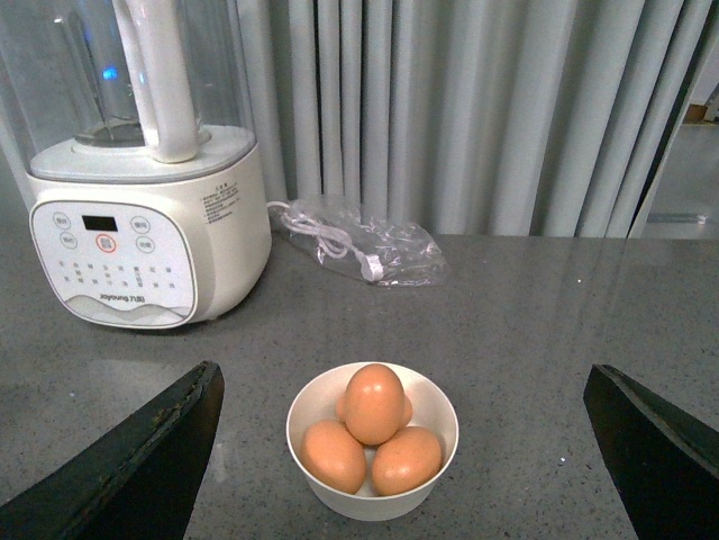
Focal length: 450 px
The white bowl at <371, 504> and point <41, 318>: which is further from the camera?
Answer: point <41, 318>
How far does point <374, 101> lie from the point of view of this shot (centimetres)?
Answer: 57.8
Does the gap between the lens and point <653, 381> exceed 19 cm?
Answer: yes
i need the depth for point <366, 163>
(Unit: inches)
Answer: 24.9
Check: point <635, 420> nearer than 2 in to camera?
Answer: no
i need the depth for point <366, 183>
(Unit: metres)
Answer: 0.650
